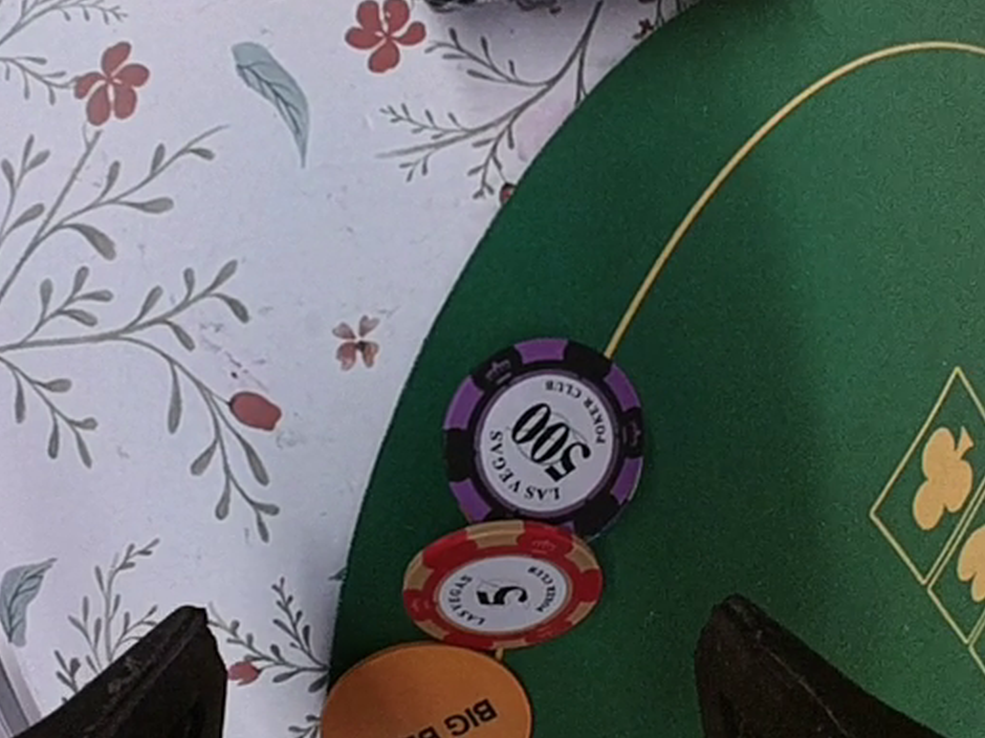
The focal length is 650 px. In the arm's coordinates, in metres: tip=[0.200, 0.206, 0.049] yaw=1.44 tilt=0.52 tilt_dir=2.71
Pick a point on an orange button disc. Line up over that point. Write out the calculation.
Orange button disc: pixel (417, 706)
Going straight down, the gripper lands at: (439, 589)
Gap right in the picture ≈ -0.005 m
Gap up in the picture ≈ -0.034 m
Picture right, in the arm's axes = (cos(yaw), sin(yaw)) = (cos(1.44), sin(1.44)) = (0.130, 0.991)
Picture up, in the arm's axes = (-sin(yaw), cos(yaw)) = (-0.991, 0.130)
Move = gap right * picture right + gap up * picture up = -0.005 * (0.130, 0.991) + (-0.034) * (-0.991, 0.130) = (0.033, -0.009) m
Target = tip + move = (0.200, 0.206) + (0.033, -0.009) = (0.233, 0.197) m
Distance to move = sqrt(0.033^2 + (-0.009)^2) = 0.034 m
Lined up before moving (within 0.02 m)? 0.034 >= 0.02, so no
